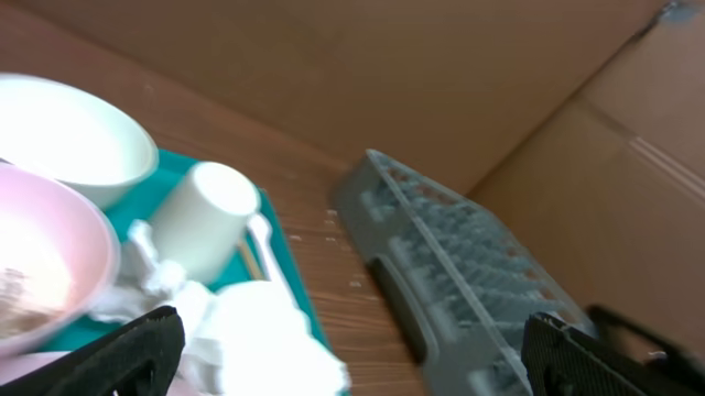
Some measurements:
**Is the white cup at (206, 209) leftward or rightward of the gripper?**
left

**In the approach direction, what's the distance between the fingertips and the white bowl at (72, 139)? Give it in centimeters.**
Around 21.8 cm forward.

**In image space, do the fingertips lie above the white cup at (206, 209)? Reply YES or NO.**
NO.

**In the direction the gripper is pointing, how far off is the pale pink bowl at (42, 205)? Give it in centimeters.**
It's 12.0 cm.

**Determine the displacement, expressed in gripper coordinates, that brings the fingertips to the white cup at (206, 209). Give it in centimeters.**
The fingertips will meet the white cup at (206, 209) after a gripper-frame move of 10.5 cm left, 4.7 cm down and 15.5 cm forward.

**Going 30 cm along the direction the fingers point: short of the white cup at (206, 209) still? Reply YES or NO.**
NO

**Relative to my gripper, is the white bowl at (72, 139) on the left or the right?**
Left for the white bowl at (72, 139).

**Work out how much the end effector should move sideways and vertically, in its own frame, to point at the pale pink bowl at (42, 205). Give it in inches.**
It's 7.4 in left and 1.0 in down in the gripper's frame.

